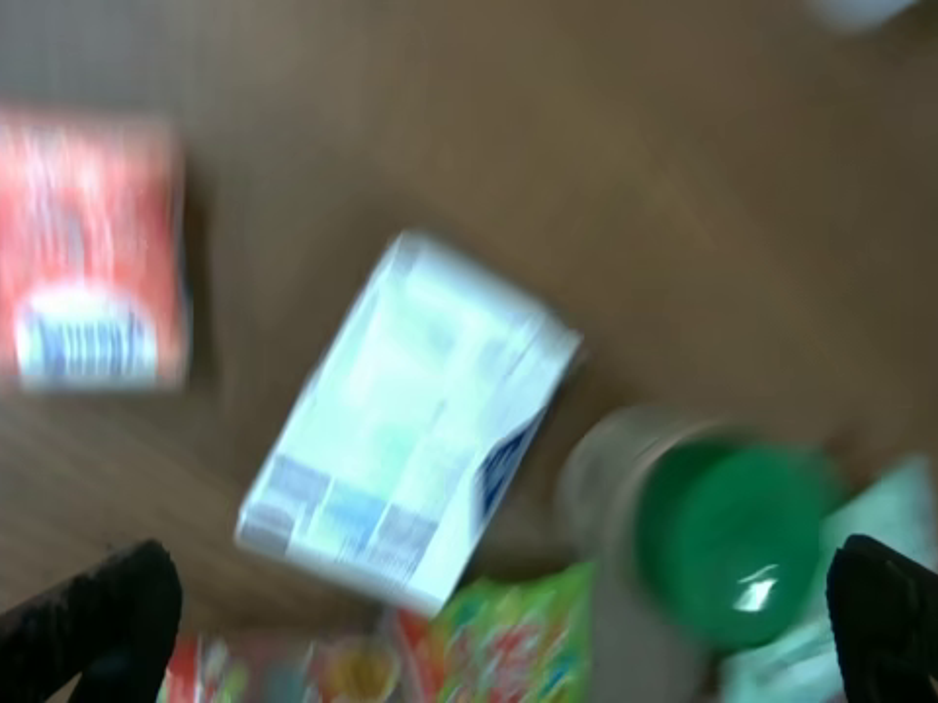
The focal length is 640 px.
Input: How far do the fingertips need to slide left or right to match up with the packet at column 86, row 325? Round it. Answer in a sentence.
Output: Seen from the wrist camera, the packet at column 86, row 325 is offset from the fingertips by 12 centimeters left.
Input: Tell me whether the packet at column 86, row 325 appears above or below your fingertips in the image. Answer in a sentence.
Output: In the image, the packet at column 86, row 325 is above the fingertips.
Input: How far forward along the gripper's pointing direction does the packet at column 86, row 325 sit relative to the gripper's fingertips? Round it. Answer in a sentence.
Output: To be level with the packet at column 86, row 325, the gripper must still advance 9 centimeters.
